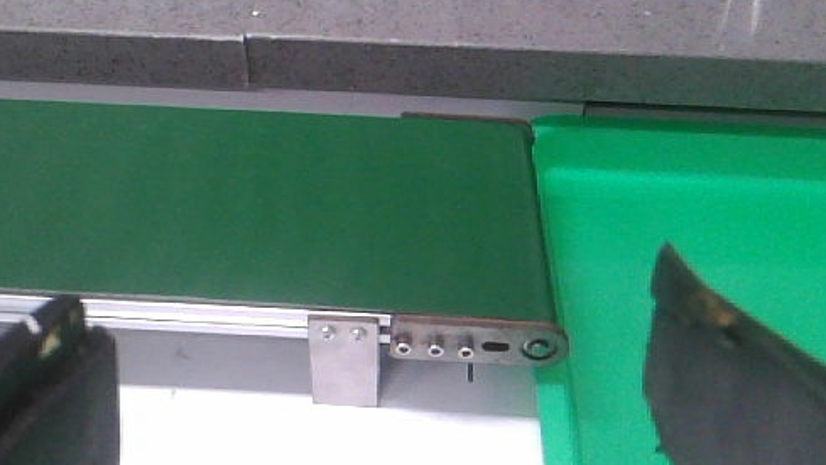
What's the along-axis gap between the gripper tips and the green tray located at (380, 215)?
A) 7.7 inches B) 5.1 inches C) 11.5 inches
C
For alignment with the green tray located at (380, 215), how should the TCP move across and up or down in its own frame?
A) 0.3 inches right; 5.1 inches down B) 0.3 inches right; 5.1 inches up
A
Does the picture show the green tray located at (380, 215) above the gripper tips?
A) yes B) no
A
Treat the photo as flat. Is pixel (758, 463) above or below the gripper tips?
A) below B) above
A
